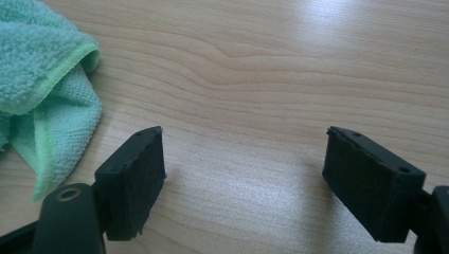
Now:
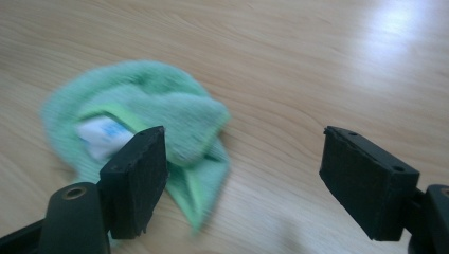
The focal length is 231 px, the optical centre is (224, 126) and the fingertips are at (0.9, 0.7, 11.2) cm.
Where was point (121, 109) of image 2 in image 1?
out of view
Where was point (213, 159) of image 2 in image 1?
[74, 103]
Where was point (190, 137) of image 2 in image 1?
[19, 71]
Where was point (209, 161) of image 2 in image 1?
[68, 106]
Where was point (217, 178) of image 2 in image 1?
[84, 126]
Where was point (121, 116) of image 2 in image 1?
out of view
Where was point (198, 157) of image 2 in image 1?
[37, 97]
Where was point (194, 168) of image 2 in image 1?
[45, 116]
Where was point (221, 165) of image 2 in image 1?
[89, 110]
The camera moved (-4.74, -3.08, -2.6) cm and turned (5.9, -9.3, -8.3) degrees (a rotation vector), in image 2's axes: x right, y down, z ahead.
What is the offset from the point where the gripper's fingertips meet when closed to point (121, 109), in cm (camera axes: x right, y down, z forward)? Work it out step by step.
Match in image 1: out of view, so can't triangulate
Depth by eye: about 16.7 cm
Right of the camera = (x - centre x) * depth / focal length = (121 - 224) * 16.7 / 231 = -7.4 cm
Down from the camera = (y - centre y) * depth / focal length = (109 - 126) * 16.7 / 231 = -1.2 cm
From the fingertips = (right, down, depth) - fingertips = (-7.4, -1.2, 16.7) - (0.9, 0.7, 11.2) = (-8.3, -1.9, 5.5) cm
Between the fingers? no
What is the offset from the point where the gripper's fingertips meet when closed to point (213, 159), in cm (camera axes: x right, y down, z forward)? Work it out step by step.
Match in image 1: (74, 103)
Lens distortion: small
Without the rotation = (74, 103) rotated by (-5.9, 9.3, 8.3) degrees = (126, 111)
Parallax in x = 126 - 213 = -87 px
Pixels from centre = 126 - 224 = -98 px
Depth = (focal length * move right - pixels from centre * move ahead) / parallax = (231 * (-4.74) - (-98) * (-2.6)) / (-87) = (-1094.94 - 254.8) / (-87) = -1349.74 / (-87) = 15.5 cm
Right of the camera = (x - centre x) * depth / focal length = (213 - 224) * 15.5 / 231 = -0.7 cm
Down from the camera = (y - centre y) * depth / focal length = (159 - 126) * 15.5 / 231 = 2.2 cm
From the fingertips = (right, down, depth) - fingertips = (-0.7, 2.2, 15.5) - (0.9, 0.7, 11.2) = (-1.6, 1.5, 4.3) cm
Between the fingers? no
